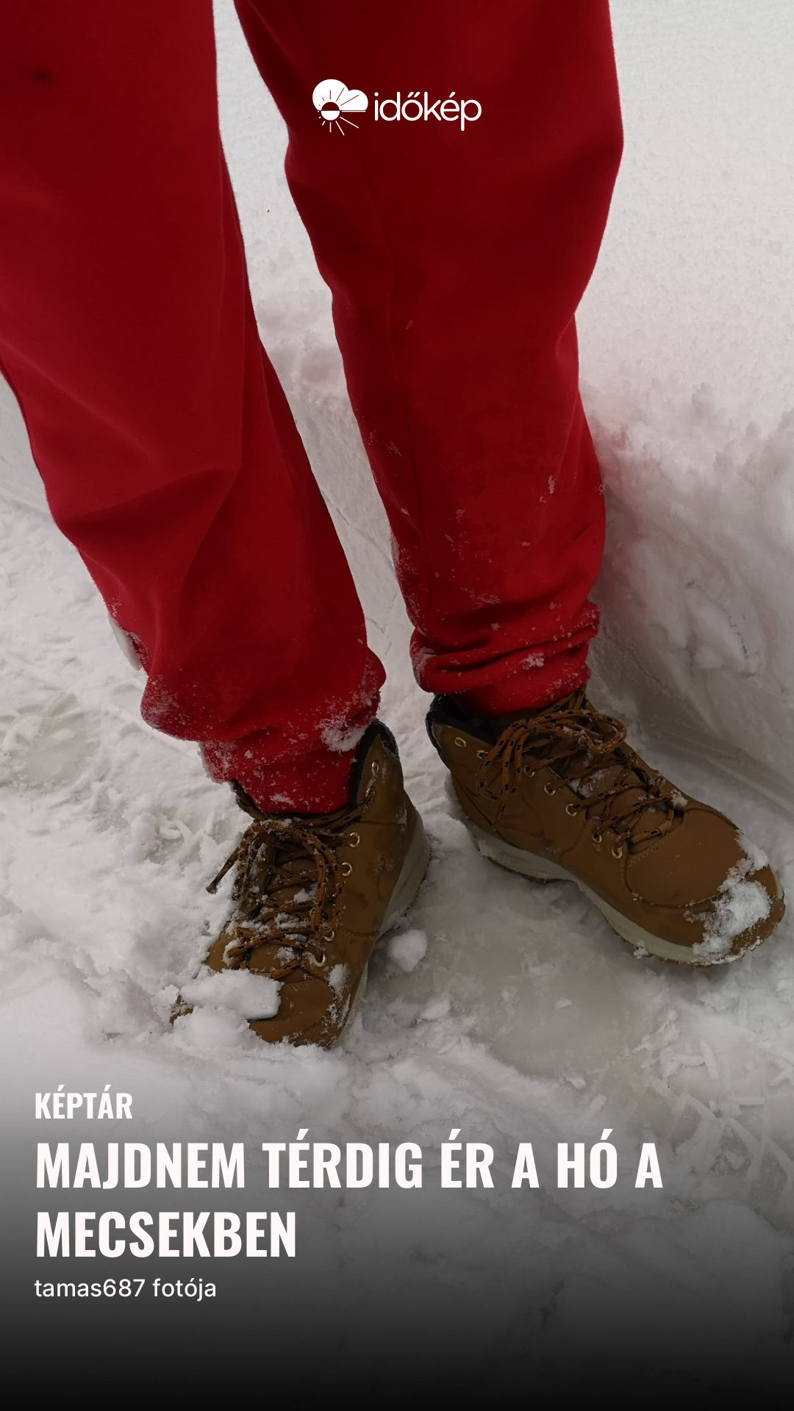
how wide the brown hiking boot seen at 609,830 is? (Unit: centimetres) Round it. roughly 9 centimetres
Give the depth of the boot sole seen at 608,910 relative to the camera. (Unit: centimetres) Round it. roughly 84 centimetres
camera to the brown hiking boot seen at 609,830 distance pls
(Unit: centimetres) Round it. roughly 84 centimetres
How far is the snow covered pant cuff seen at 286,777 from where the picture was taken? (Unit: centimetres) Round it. roughly 83 centimetres
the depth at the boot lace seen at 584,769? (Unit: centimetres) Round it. roughly 85 centimetres
